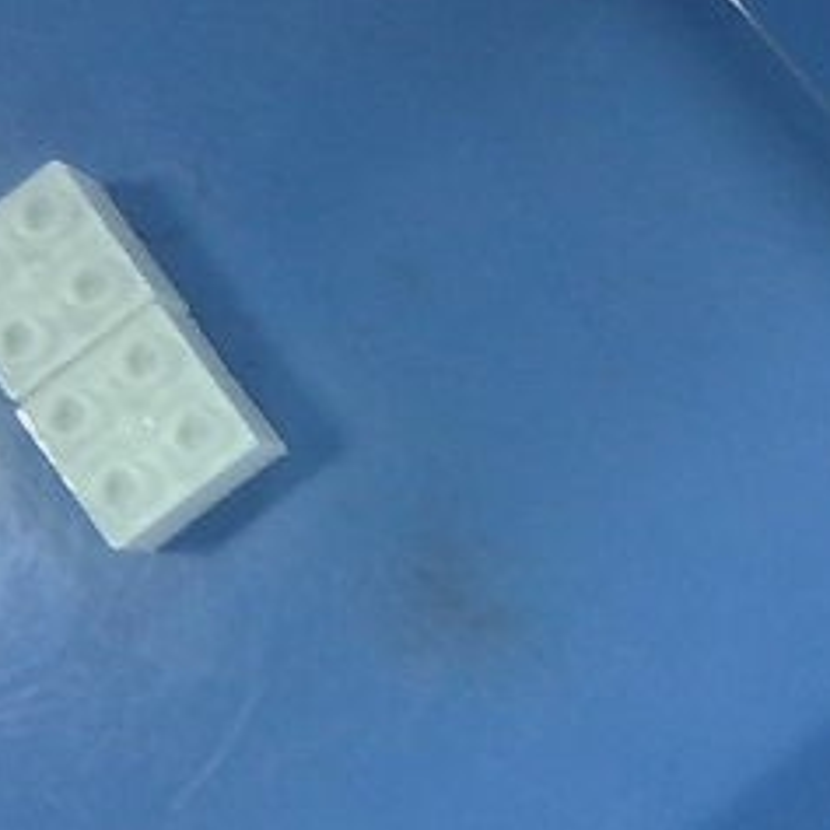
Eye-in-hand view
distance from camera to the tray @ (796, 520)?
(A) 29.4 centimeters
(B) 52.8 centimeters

(A)

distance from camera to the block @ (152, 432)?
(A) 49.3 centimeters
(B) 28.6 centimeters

(B)

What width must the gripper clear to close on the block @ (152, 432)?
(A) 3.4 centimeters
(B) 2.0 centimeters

(A)

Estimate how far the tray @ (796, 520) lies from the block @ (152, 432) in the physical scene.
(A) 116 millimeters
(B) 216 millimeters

(A)

